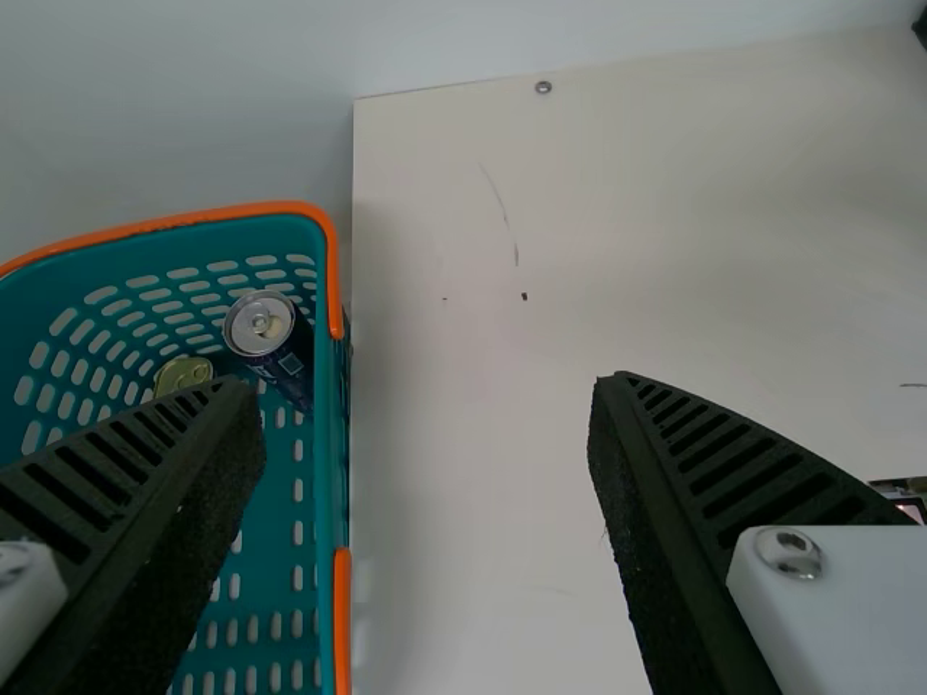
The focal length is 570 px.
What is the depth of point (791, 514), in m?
0.074
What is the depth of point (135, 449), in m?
0.094
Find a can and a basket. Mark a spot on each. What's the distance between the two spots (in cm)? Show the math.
Can: at (265, 332), depth ≈ 40.6 cm
Basket: at (110, 303), depth ≈ 46.5 cm
Offset in the image plane ≈ 15.3 cm
Depth offset = 46.5 − 40.6 = 5.9 cm
Total distance = √(offset in the image plane² + depth offset²) = √(15.3² + 5.9²) = 16.4 cm
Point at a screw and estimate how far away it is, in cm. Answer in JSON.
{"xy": [787, 550], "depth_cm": 6.3}
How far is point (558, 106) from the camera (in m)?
0.480
